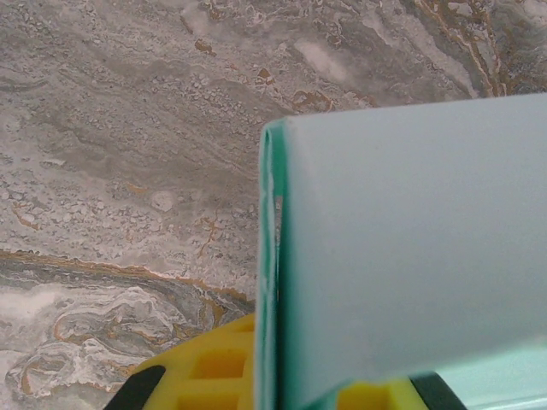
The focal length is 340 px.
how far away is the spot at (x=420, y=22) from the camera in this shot 19.7 cm
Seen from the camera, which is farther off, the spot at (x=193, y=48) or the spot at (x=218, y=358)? the spot at (x=193, y=48)
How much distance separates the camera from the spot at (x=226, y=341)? 7.3 cm
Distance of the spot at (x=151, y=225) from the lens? 16.7 cm
